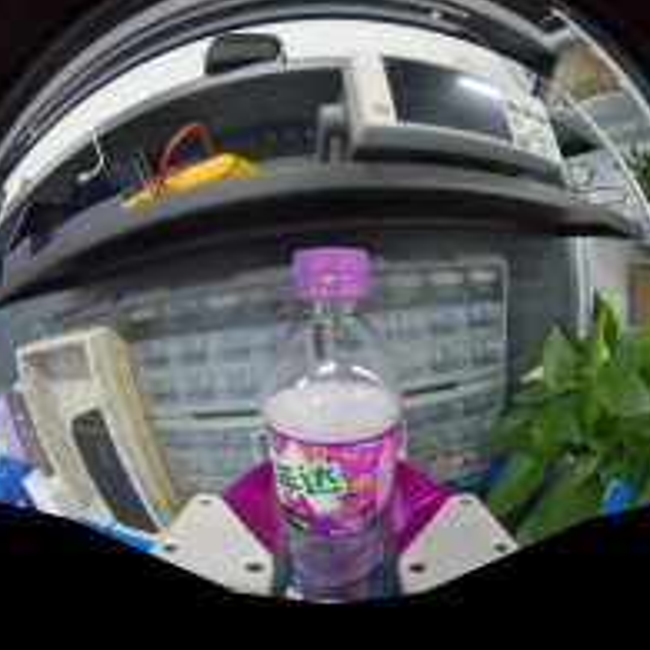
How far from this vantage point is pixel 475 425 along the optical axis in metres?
0.41

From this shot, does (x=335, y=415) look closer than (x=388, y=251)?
Yes

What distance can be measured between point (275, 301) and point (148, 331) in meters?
0.19

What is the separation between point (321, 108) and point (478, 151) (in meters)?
0.14

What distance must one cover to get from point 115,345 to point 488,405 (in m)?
0.56

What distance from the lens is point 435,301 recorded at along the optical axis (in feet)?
1.20

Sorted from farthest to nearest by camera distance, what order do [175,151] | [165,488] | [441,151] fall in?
[175,151] → [165,488] → [441,151]

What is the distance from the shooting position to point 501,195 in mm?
213

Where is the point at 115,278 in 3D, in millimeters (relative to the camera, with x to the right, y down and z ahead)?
(-450, -106, 498)

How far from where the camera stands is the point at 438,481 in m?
0.41

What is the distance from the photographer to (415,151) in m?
0.20

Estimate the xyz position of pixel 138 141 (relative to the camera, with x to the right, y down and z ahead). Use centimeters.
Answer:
(-32.7, -32.6, 34.6)

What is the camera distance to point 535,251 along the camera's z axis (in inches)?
20.87

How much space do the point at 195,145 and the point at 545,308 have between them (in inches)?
33.24

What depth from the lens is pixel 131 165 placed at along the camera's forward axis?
328 mm

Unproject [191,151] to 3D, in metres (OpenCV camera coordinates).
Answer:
(-0.267, -0.350, 0.460)

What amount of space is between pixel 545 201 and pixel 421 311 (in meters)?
0.22

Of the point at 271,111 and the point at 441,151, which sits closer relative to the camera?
the point at 441,151

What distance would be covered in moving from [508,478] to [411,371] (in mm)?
195

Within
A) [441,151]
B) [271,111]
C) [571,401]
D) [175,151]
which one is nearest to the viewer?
[441,151]

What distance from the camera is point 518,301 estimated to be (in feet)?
1.80

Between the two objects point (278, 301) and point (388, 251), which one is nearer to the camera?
point (278, 301)

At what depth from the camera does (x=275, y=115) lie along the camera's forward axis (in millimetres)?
394
